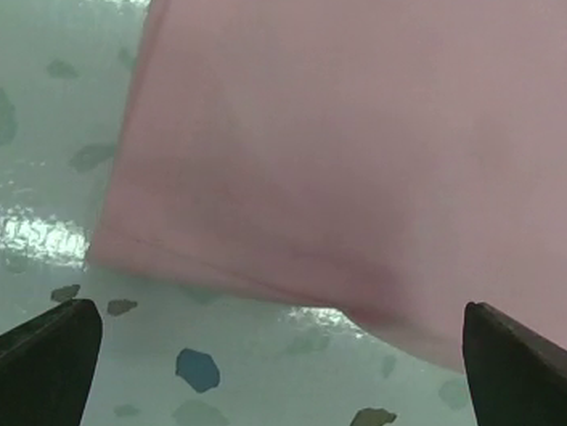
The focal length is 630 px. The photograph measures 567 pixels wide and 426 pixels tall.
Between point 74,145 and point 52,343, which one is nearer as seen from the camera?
point 52,343

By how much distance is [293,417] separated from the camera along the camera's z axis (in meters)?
0.20

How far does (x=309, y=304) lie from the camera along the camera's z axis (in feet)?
0.64

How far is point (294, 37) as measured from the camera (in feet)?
0.59

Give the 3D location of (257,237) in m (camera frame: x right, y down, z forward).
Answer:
(-0.008, 0.007, 0.189)

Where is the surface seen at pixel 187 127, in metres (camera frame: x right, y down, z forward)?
(-0.028, -0.025, 0.182)

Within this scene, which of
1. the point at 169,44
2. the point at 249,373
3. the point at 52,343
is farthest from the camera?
the point at 249,373

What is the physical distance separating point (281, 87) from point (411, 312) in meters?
0.08

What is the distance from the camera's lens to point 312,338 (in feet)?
0.65

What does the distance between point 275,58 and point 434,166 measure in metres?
0.06

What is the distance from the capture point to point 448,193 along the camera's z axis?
193 millimetres

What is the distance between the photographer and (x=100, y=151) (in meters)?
0.18

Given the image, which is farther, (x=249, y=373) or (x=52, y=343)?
(x=249, y=373)

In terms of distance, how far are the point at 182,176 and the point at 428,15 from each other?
86 mm

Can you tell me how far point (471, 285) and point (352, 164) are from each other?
56 millimetres

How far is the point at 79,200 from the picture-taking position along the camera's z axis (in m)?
0.18

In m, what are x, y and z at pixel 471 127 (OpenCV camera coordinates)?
(0.058, -0.026, 0.189)

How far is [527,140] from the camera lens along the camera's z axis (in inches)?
7.53

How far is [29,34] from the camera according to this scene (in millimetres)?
174

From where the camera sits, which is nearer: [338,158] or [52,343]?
[52,343]

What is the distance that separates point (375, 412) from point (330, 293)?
1.75 inches

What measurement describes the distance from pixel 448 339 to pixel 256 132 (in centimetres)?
9.1

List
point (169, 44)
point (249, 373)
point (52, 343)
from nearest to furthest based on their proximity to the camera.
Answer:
point (52, 343), point (169, 44), point (249, 373)
